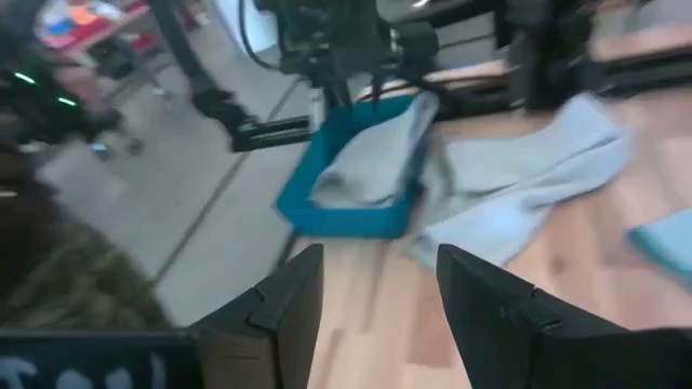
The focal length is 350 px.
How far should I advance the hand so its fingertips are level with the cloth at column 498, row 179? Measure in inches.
Around 12.7 inches forward.
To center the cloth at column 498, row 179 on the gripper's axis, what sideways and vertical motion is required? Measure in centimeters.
You'd move 18.0 centimeters to the right and 7.8 centimeters down.
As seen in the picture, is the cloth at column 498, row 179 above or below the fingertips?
In the picture, the cloth at column 498, row 179 is above the fingertips.
